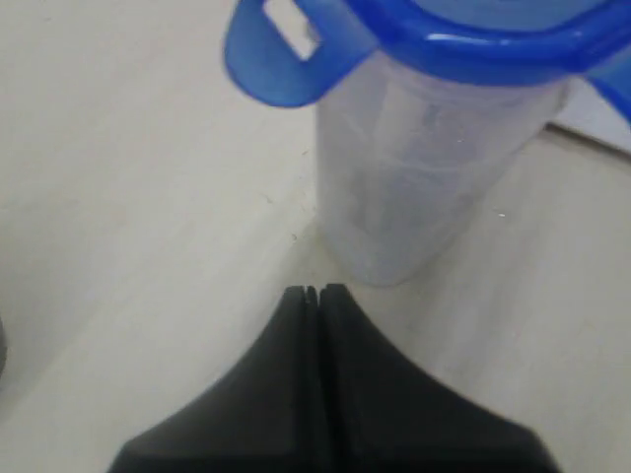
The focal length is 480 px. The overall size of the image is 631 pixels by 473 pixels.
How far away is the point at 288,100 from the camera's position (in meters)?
0.093

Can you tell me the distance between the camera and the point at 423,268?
0.252 meters

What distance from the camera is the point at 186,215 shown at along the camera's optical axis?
0.875 feet

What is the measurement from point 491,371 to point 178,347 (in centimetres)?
14.9

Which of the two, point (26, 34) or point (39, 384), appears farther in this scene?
point (26, 34)

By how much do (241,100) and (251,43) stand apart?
0.697 feet

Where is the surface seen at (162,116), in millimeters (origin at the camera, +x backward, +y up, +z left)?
(-296, 59, 92)

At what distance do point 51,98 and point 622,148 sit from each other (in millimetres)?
340

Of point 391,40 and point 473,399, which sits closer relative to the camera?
point 391,40

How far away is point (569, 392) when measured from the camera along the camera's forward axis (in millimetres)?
225

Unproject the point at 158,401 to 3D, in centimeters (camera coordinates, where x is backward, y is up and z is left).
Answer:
(-22.5, -8.6, 7.1)

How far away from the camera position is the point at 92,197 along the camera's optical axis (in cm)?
27.2

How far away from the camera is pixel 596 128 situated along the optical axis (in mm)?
283

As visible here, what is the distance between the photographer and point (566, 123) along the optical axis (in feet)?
0.933

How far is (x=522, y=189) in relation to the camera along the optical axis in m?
0.270

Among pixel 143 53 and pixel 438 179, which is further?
pixel 143 53

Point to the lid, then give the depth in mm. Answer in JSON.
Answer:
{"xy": [434, 39], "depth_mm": 90}

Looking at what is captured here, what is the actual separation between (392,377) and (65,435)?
0.205 meters
